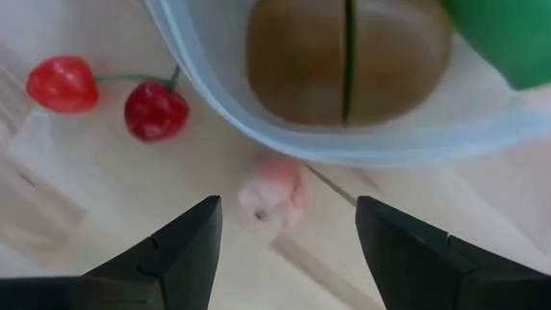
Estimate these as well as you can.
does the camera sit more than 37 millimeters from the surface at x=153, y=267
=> Yes.
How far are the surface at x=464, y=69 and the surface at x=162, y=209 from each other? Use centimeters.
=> About 15.0 centimeters.
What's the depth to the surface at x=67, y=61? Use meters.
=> It's roughly 0.117 meters from the lens.
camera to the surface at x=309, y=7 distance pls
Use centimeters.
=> About 8.6 centimeters.
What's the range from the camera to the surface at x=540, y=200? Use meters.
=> I'd say 0.153 meters.
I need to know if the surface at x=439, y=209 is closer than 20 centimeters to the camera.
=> Yes.
